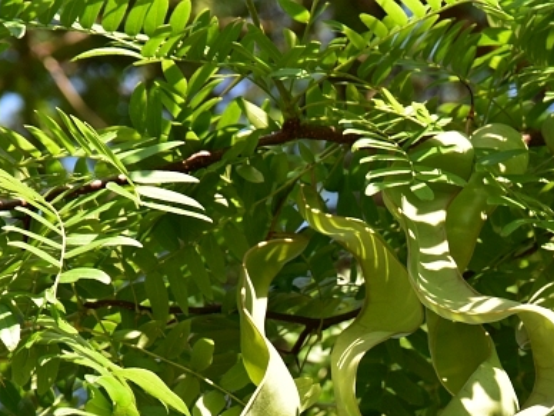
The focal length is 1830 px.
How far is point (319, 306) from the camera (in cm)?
110.1
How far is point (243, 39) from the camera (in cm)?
102.4
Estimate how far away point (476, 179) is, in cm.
97.9
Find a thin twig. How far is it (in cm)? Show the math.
Position in the image: (217, 308)
Endpoints: (83, 305), (354, 316)
Size in pixels = √((354 - 83)² + (316 - 305)²) = 271 px
True size ≈ 16.0 cm
Depth = focal length × true size / size in pixels = 1830 × 16.0 / 271 = 108.0 cm
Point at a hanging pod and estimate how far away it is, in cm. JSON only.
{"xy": [479, 309], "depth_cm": 89.0}
